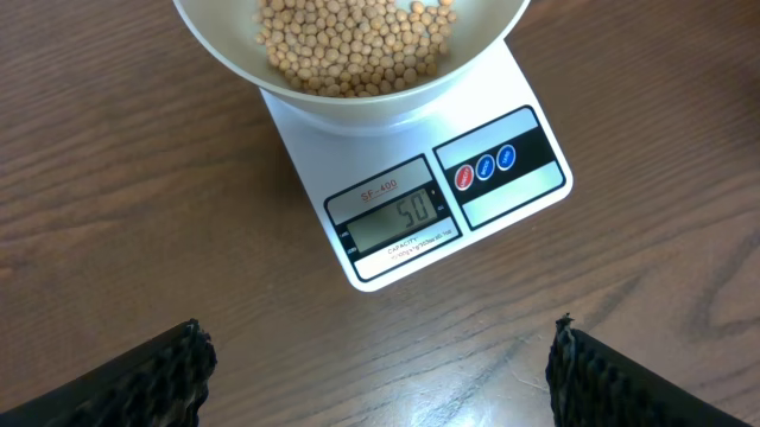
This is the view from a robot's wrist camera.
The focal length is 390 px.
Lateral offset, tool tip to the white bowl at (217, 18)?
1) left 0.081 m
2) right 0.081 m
1) left 0.081 m
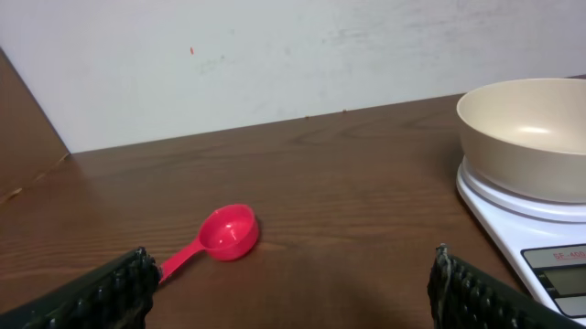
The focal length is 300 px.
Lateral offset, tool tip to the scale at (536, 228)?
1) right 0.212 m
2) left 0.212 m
1) right 0.212 m
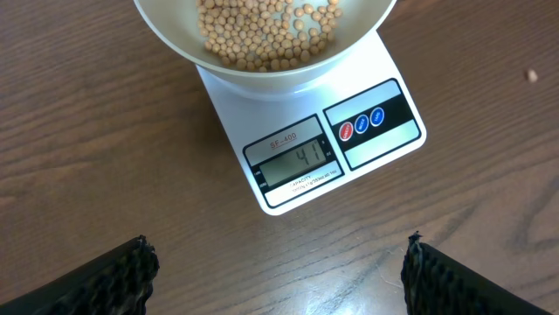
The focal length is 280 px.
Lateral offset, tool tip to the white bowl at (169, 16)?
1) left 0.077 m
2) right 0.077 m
1) left 0.077 m
